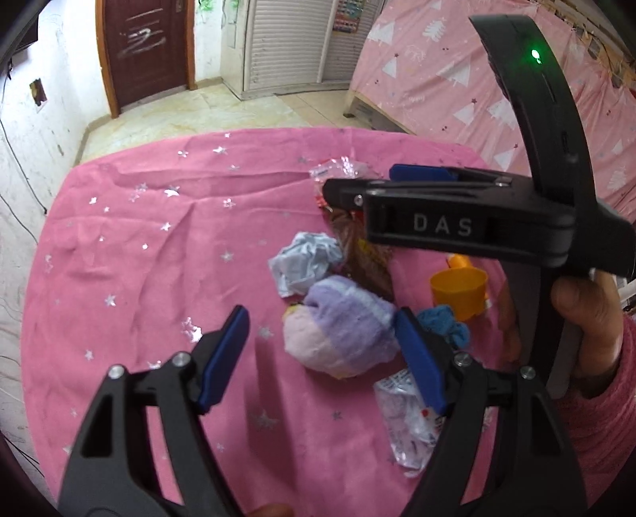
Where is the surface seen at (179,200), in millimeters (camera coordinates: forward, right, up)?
(167, -112, 40)

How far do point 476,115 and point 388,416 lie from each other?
59.71 inches

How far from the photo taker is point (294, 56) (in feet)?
5.237

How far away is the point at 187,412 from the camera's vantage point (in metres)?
0.050

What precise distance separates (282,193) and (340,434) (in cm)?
17.2

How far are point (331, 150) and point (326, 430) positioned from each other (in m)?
0.232

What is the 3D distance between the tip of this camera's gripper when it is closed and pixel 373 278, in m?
0.035

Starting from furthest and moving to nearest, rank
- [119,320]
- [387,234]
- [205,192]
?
[205,192]
[119,320]
[387,234]

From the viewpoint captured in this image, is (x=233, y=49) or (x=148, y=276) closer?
(x=148, y=276)

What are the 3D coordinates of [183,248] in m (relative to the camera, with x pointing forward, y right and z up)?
(0.147, -0.093, 0.002)

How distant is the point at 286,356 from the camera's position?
12.5cm

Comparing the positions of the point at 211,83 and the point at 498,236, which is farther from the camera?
the point at 211,83

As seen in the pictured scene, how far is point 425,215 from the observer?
81 millimetres

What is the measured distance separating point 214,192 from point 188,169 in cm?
4.1

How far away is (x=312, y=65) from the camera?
5.796 ft

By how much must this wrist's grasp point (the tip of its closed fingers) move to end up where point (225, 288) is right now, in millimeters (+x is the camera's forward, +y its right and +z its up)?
(9, -58, 12)

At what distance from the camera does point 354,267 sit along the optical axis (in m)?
0.129

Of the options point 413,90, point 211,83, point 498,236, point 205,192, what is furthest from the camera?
point 211,83

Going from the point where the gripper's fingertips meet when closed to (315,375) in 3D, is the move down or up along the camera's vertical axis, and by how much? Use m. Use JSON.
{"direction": "down", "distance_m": 0.033}

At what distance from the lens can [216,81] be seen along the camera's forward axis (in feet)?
6.104

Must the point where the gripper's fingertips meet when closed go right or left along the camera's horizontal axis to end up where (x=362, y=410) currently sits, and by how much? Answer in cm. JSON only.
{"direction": "right", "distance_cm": 2.3}

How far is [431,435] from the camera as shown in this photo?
0.276ft

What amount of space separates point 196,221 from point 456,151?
34.2cm

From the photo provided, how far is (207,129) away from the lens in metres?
1.432

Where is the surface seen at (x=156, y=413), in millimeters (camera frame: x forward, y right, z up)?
(89, -91, -89)

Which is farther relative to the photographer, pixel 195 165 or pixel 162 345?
pixel 195 165

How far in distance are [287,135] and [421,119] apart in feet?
4.720
